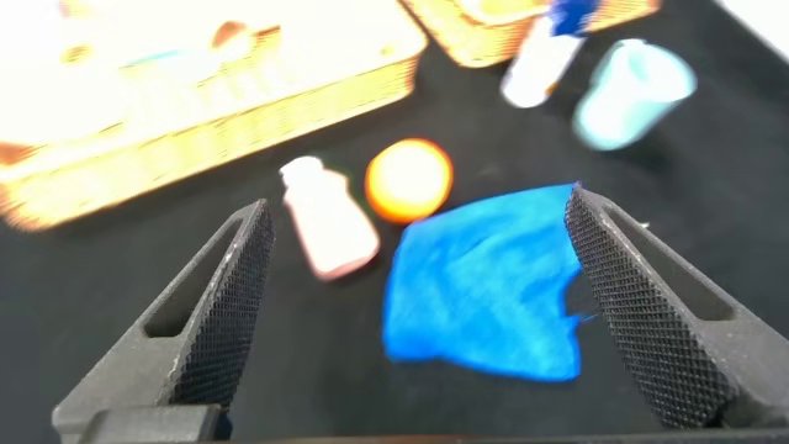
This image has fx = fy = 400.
Question: narrower than 2 centimetres, the pink bottle? Yes or no?
Answer: No.

Question: Give the true size of the pink bottle along its longest axis. Answer in centimeters.
Answer: 11.6 centimetres.

Question: Estimate how far the blue towel at (486, 265) lies from the orange fruit at (409, 170) in the physical scene. Answer in centimeters.
Answer: 10.5 centimetres.

